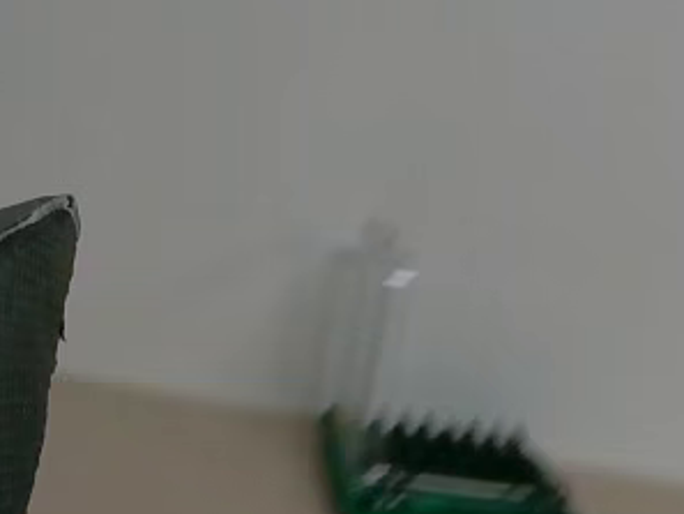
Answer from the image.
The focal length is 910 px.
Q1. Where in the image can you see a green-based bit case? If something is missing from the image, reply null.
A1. x=447, y=492

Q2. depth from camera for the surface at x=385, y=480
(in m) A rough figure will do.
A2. ~0.57 m.

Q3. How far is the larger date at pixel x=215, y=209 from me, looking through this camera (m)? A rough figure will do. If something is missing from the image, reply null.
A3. null

